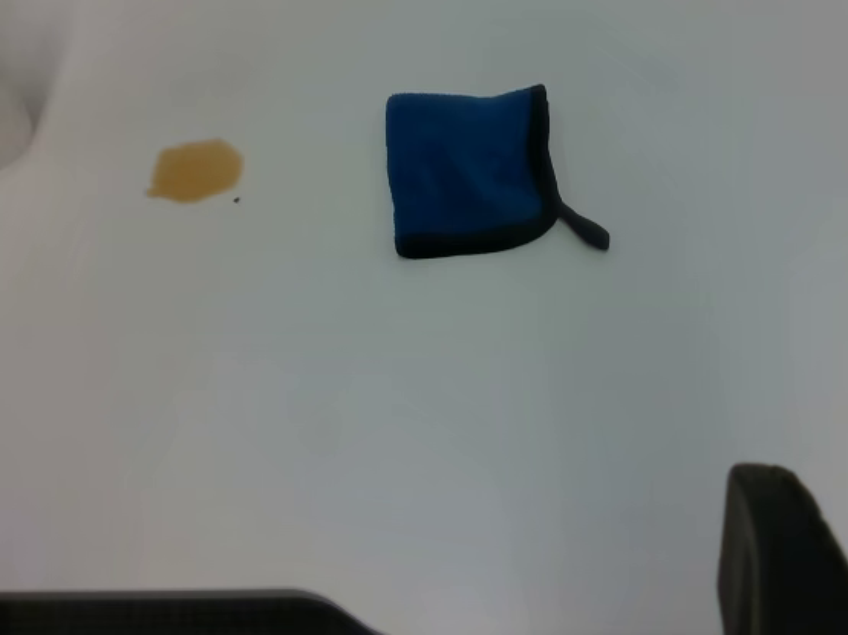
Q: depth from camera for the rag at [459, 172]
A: roughly 58.3 centimetres
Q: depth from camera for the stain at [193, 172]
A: roughly 60.8 centimetres
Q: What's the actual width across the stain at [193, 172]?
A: roughly 5.8 centimetres
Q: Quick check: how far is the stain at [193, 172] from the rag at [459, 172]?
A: roughly 17.5 centimetres
